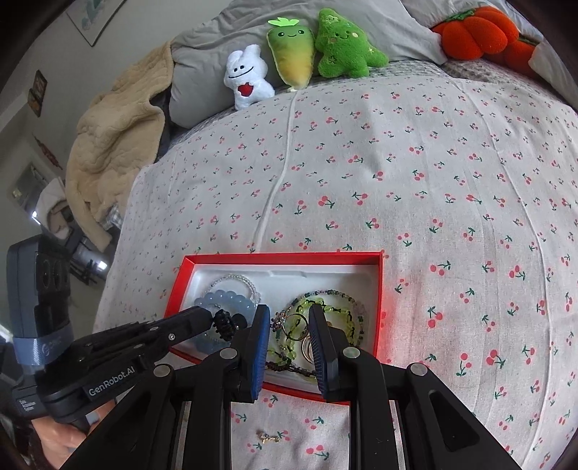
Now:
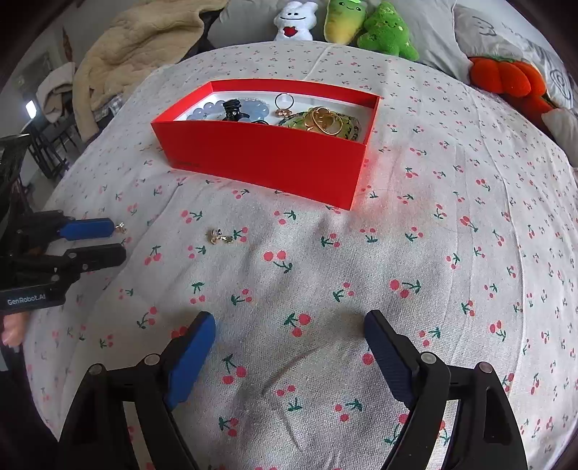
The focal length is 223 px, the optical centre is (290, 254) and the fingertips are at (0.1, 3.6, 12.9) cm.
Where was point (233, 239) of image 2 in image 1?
[279, 438]
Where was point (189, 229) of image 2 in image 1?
[241, 428]
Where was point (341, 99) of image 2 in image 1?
[336, 264]
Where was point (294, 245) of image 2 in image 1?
[328, 440]
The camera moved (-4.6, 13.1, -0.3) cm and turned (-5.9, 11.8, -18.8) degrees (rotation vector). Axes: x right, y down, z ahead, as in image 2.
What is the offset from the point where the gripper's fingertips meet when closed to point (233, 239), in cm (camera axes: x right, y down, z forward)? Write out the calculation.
Match in image 1: (279, 438)
Lens distortion: too large to triangulate
Depth by eye: about 14.3 cm
Right of the camera = (x - centre x) * depth / focal length = (233 - 290) * 14.3 / 223 = -3.7 cm
Down from the camera = (y - centre y) * depth / focal length = (239 - 254) * 14.3 / 223 = -1.0 cm
Offset = (right, down, depth) - fingertips = (-3.7, -1.0, 14.3) - (0.1, 3.6, 12.9) = (-3.8, -4.6, 1.4) cm
Between the fingers? no
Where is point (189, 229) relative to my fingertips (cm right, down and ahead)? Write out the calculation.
Match in image 1: (241, 428)
Lens distortion: too large to triangulate
Depth by eye: about 14.9 cm
Right of the camera: about -7.3 cm
Down from the camera: about -1.8 cm
Offset = (right, down, depth) - fingertips = (-7.3, -1.8, 14.9) - (0.1, 3.6, 12.9) = (-7.4, -5.4, 2.0) cm
Between the fingers? no
